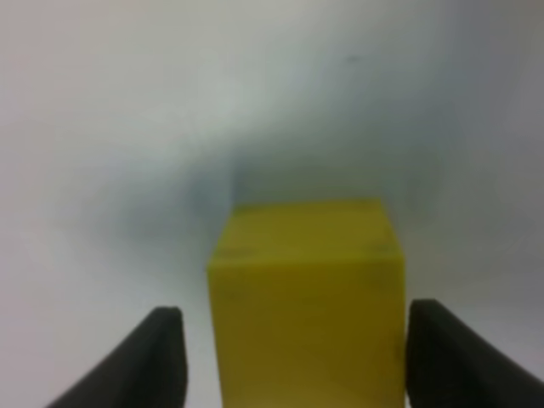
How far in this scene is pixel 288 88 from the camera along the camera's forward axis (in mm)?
128

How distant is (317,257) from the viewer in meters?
0.102

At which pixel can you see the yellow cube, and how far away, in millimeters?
(306, 306), 103 millimeters

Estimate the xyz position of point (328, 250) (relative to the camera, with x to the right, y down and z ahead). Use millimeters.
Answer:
(11, 9, 105)

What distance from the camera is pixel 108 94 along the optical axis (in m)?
0.131

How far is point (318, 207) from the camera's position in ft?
0.440

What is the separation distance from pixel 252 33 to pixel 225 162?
3.3 cm

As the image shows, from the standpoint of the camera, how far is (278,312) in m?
0.103

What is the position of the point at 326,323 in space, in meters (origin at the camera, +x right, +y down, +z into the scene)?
(0.011, 0.024, 0.103)

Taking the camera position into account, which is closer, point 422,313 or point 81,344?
point 422,313

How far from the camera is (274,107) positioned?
5.11 inches

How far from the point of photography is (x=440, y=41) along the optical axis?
0.120 meters

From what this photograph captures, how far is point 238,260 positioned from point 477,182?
0.214 ft

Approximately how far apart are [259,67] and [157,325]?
65 mm

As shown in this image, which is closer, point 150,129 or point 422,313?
point 422,313

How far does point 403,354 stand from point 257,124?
0.212 feet

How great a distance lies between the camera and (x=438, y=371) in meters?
0.099
